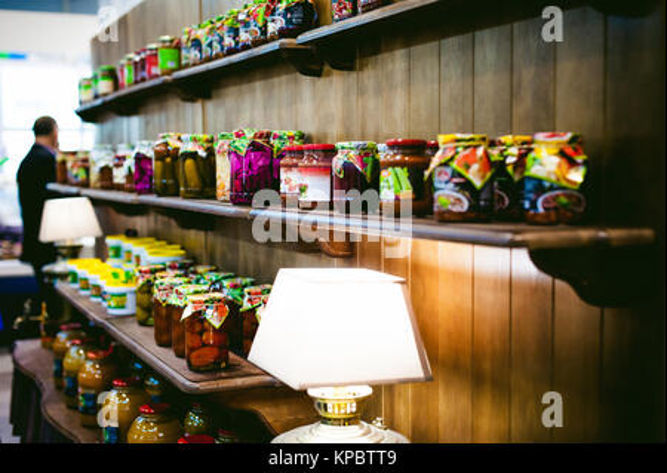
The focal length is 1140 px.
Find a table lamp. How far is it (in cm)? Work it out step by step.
Pixel: (340, 347)
Edge pixels: (322, 269), (360, 442)
Size in the image = sqrt((360 - 322)^2 + (442 - 269)^2) = 177 px
Real size: about 30.3 cm
Distance from the camera = focal length * real size / size in the image = 1140 * 30.3 / 177 = 195.2 cm
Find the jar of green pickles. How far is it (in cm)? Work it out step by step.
Pixel: (197, 166)
Edge pixels: (197, 135), (197, 197)
Size in the image = 197 - 135 = 62 px
Real size: about 15.2 cm
Distance from the camera = focal length * real size / size in the image = 1140 * 15.2 / 62 = 279.5 cm
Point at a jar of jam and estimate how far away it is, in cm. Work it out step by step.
Pixel: (555, 180)
Edge pixels: (552, 223), (559, 132)
Size in the image = sqrt((559 - 552)^2 + (223 - 132)^2) = 91 px
Real size: about 13.7 cm
Distance from the camera = focal length * real size / size in the image = 1140 * 13.7 / 91 = 171.6 cm
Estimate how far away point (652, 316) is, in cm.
175.1
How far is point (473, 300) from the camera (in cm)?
207.4
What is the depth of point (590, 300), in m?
1.816
